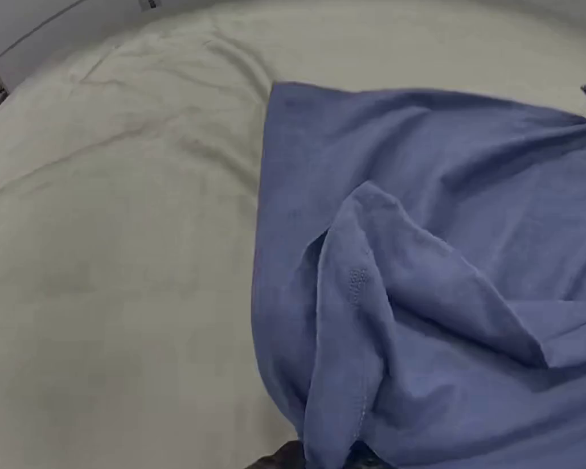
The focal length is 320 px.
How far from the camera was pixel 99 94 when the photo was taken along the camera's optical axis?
39.3cm

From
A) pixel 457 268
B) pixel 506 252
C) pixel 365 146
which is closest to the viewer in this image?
pixel 457 268

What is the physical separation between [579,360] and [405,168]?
154 millimetres

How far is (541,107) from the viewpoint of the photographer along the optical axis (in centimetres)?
22.7

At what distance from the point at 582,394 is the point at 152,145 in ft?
1.202

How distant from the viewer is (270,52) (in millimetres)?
358

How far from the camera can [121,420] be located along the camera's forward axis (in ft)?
0.489

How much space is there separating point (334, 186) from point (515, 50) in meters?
0.406

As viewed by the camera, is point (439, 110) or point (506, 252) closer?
point (506, 252)

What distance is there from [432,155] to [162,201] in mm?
193

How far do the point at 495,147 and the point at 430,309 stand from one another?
0.456 feet

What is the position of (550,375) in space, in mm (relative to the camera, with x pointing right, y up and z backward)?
(134, -67, -119)

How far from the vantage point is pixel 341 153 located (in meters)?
0.203

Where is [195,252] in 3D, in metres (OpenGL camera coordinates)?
(-0.062, -0.010, -0.202)

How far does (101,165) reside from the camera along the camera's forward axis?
0.920ft

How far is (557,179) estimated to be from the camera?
0.624ft

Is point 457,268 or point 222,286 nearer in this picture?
point 457,268

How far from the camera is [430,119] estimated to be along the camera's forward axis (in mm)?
221

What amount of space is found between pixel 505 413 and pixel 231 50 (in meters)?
0.455

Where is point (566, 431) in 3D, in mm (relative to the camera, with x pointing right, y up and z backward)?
(141, -94, -103)

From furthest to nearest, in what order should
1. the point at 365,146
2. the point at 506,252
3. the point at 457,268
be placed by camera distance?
1. the point at 365,146
2. the point at 506,252
3. the point at 457,268

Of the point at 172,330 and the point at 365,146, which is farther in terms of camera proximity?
the point at 365,146

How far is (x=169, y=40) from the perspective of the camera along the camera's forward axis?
473 millimetres
